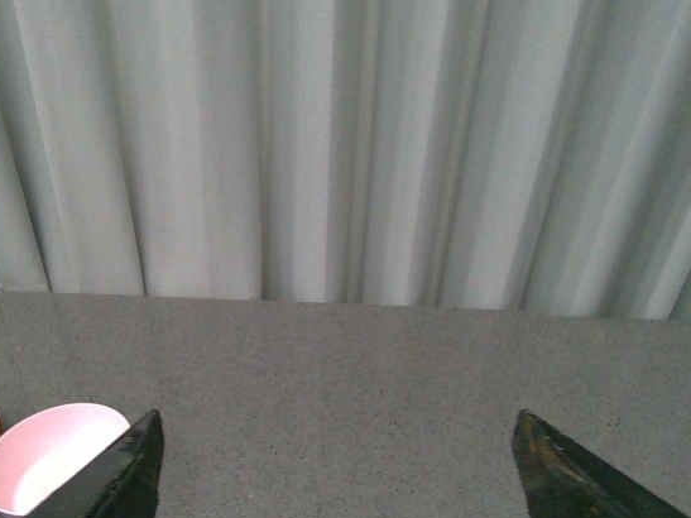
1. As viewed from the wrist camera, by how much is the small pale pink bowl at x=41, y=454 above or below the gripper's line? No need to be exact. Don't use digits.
Down twenty-seven centimetres.
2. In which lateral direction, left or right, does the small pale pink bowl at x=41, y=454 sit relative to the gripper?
Left.
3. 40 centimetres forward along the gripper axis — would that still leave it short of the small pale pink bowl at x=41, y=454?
No.
